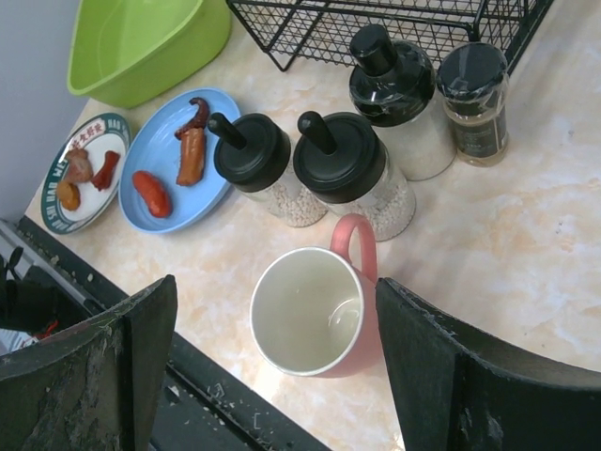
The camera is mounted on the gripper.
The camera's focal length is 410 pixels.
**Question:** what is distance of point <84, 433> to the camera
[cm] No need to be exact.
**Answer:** 8 cm

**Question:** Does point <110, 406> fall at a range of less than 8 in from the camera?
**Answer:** yes

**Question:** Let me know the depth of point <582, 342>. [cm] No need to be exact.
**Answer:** 27 cm

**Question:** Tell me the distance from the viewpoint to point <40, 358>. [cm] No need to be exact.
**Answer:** 7 cm

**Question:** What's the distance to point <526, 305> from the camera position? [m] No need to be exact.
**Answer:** 0.29 m

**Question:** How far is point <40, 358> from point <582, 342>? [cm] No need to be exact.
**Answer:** 31 cm

